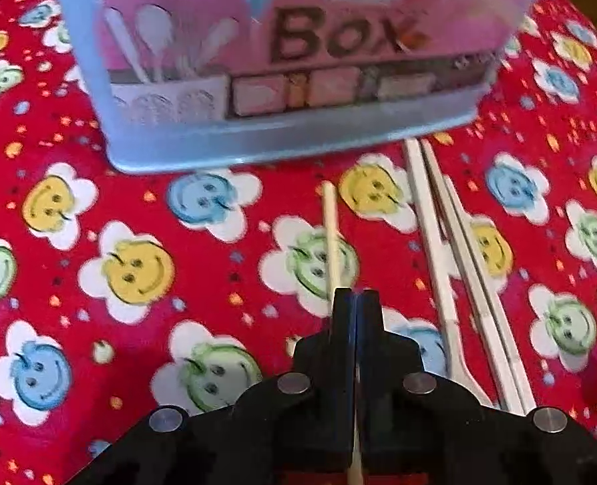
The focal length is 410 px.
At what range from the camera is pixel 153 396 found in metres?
0.134

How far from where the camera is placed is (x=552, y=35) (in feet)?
0.842

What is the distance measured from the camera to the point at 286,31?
0.389 feet

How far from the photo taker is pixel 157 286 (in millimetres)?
151

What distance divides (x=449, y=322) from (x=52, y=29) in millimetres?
288

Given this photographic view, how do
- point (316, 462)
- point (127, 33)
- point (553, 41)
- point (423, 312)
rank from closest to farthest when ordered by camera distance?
1. point (316, 462)
2. point (127, 33)
3. point (423, 312)
4. point (553, 41)

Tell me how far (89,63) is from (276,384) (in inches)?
4.62

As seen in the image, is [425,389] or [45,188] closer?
[425,389]

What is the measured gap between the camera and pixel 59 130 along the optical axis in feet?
0.586

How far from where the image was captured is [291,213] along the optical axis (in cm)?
16.9

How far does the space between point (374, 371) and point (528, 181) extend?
15.3cm

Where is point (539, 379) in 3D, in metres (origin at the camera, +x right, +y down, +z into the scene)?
(0.095, 0.059, 0.142)

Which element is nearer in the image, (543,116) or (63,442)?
(63,442)

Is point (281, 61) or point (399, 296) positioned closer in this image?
point (281, 61)

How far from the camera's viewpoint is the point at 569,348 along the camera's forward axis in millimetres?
147

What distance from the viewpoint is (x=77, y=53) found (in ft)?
0.383

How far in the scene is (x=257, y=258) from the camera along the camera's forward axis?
0.523ft

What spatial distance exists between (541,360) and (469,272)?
50mm

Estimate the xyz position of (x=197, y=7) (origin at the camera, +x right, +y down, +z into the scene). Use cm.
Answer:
(-3.2, -6.7, 10.5)

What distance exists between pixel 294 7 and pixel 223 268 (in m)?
0.097

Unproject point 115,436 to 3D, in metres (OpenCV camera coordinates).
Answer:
(-0.067, 0.070, 0.126)

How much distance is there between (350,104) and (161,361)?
0.124 meters

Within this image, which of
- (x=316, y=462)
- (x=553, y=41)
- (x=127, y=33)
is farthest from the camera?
(x=553, y=41)
